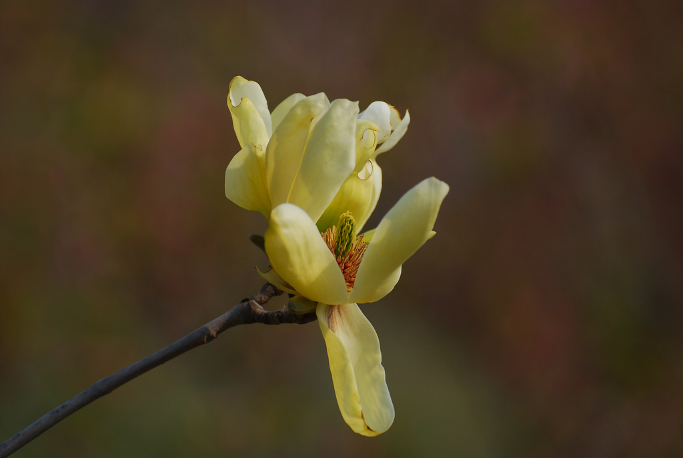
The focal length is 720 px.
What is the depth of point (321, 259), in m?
0.297
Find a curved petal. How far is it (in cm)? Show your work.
Pixel: (357, 368)
Edges: (337, 305), (375, 435)
Size in pixels = √((375 - 337)² + (435 - 305)²) = 135 px
True size ≈ 5.9 cm
Depth = focal length × true size / size in pixels = 720 × 5.9 / 135 = 31.5 cm
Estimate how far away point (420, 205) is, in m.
0.288
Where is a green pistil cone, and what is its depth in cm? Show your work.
Pixel: (345, 234)
Edges: (341, 257), (349, 211)
Size in pixels = √((349 - 341)² + (257 - 211)²) = 47 px
True size ≈ 2.2 cm
Depth = focal length × true size / size in pixels = 720 × 2.2 / 47 = 33.7 cm
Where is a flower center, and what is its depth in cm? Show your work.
Pixel: (345, 247)
Edges: (341, 216), (352, 289)
Size in pixels = √((352 - 341)² + (289 - 216)²) = 74 px
True size ≈ 3.6 cm
Depth = focal length × true size / size in pixels = 720 × 3.6 / 74 = 35.0 cm
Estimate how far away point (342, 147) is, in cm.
31.0
